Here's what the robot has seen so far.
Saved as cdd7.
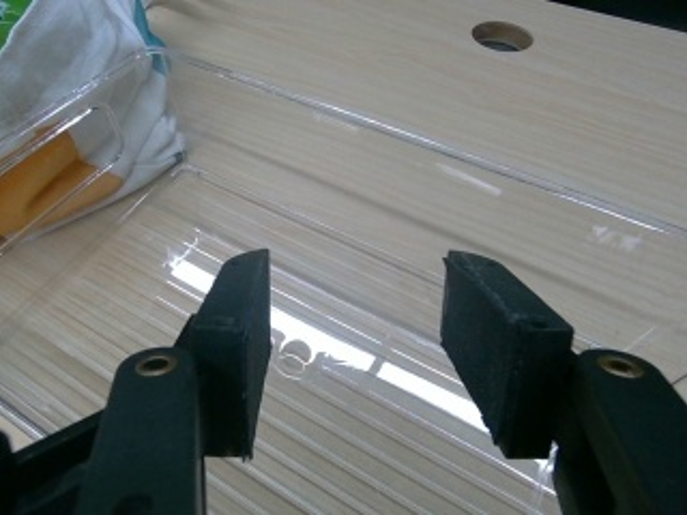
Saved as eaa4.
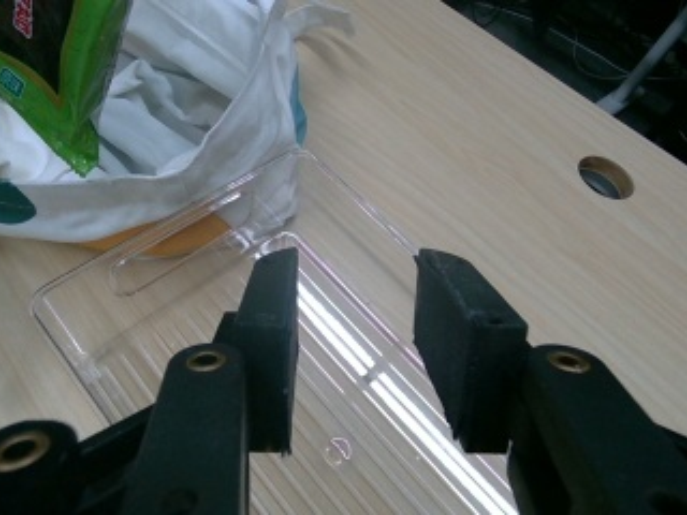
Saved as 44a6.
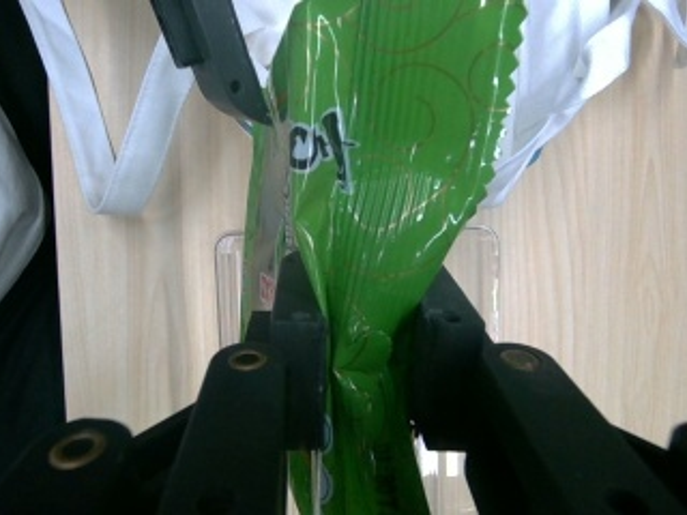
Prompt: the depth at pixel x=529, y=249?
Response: The camera is 353 millimeters from pixel x=529, y=249.

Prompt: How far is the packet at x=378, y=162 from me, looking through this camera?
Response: It's 74 millimeters away.

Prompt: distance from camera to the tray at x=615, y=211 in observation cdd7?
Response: The camera is 275 millimeters from the tray at x=615, y=211 in observation cdd7.

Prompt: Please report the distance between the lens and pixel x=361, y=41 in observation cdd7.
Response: 377 millimeters from the camera.

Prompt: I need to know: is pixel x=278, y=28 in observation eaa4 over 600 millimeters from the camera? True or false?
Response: False.

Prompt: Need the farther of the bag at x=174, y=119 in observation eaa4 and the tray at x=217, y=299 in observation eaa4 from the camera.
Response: The bag is the more distant one.

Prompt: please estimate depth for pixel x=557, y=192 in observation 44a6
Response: 354 millimeters or so.

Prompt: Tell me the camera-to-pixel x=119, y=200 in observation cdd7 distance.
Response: Its depth is about 263 millimeters.

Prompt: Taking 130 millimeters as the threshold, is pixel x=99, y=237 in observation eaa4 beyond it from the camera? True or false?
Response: True.

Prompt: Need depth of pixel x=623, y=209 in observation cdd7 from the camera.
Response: That's 276 millimeters.

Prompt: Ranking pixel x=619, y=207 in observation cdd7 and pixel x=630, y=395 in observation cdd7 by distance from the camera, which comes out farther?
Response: Pixel x=619, y=207 in observation cdd7.

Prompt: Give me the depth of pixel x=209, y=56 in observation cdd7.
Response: Around 357 millimeters.

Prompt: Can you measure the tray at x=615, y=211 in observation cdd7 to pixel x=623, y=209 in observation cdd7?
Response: Around 6 millimeters.

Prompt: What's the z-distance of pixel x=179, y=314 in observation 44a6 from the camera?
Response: It's roughly 307 millimeters from the lens.

